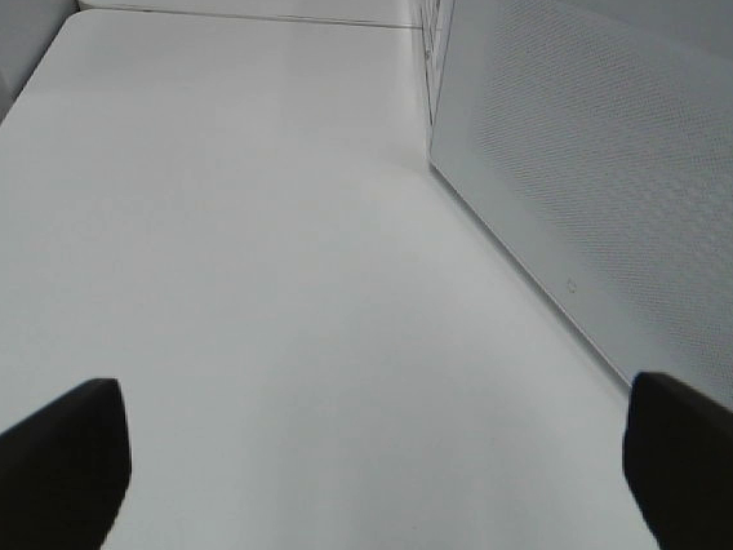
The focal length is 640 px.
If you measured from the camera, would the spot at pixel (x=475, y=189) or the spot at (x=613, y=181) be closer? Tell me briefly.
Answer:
The spot at (x=613, y=181), by the look of it.
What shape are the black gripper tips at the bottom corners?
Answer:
They narrow towards blunt, rounded ends.
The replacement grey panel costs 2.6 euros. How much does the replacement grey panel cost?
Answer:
2.6 euros
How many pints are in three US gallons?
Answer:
24 US pints
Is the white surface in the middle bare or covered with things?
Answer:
The white surface in the middle is bare.
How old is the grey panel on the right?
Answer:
Can't tell from the photo.
